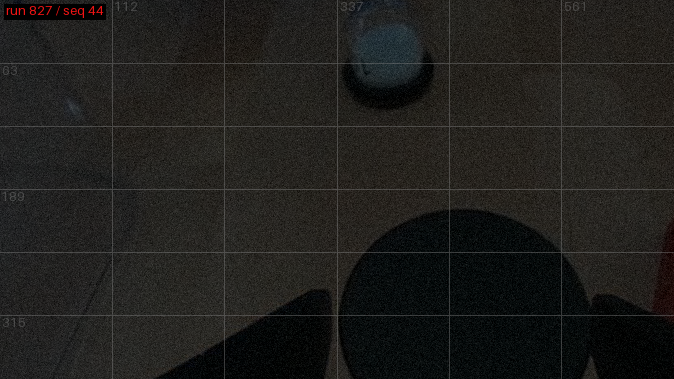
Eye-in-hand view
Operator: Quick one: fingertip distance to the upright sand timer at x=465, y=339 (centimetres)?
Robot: About 0.9 cm.
